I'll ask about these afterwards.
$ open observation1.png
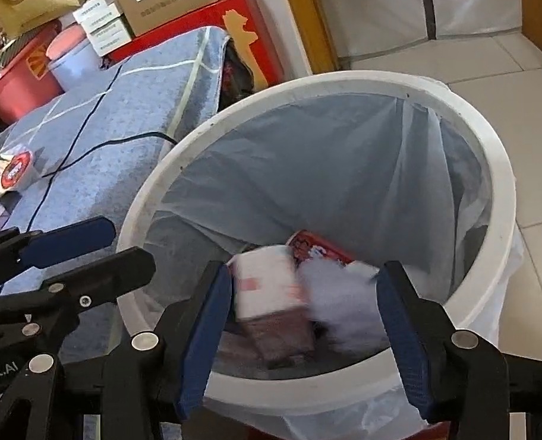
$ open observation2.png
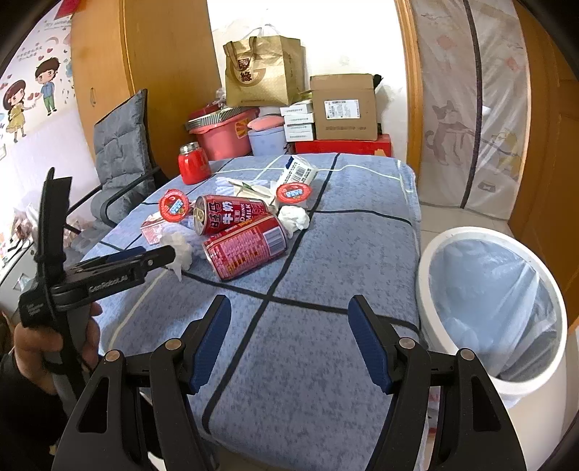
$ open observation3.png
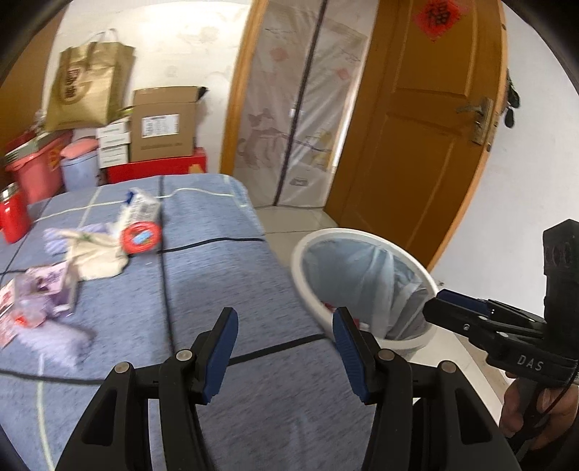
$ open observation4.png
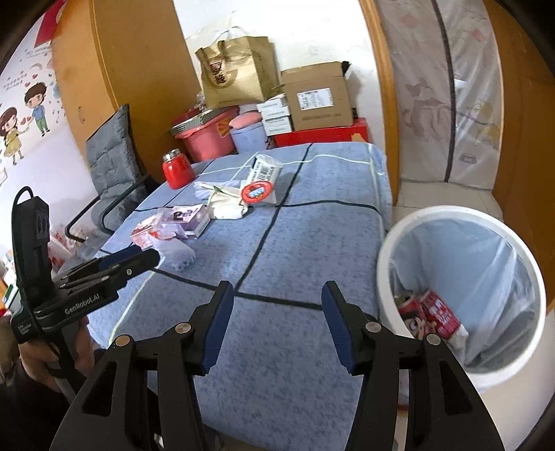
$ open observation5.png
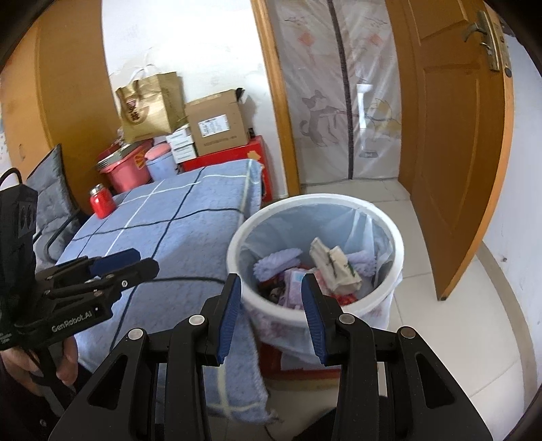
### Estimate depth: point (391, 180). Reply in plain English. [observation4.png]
Roughly 95.8 cm.

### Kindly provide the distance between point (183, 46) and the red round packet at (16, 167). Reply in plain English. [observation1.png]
~28.7 cm

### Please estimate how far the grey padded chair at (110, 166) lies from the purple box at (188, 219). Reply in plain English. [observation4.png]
Straight line: 62.6 cm.

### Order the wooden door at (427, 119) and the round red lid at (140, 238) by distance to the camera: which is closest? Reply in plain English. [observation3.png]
It looks like the round red lid is nearer.

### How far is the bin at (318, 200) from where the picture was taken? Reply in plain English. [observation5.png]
The depth is 36.5 cm.

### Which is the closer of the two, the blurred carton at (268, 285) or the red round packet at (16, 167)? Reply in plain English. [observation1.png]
Pretty sure it's the blurred carton.

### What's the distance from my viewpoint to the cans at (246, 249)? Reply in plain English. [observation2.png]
Roughly 22.6 cm.

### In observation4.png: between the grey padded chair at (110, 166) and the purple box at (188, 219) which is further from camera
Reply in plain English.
The grey padded chair is more distant.

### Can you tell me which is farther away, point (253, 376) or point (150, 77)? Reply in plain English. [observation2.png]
Point (150, 77) is deeper.

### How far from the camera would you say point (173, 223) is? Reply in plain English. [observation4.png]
That's 32.0 cm.

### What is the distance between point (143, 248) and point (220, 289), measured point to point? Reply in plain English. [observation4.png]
Around 33.6 cm, point to point.

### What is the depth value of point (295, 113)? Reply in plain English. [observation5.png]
Around 116.3 cm.

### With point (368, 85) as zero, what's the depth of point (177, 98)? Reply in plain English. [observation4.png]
16.4 cm farther.

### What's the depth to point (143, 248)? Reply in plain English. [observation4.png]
Its depth is about 35.3 cm.

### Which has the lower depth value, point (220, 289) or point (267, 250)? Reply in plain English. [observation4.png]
Point (220, 289) is nearer the lens.

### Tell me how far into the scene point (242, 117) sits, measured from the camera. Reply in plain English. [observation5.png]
I'd say 83.7 cm.

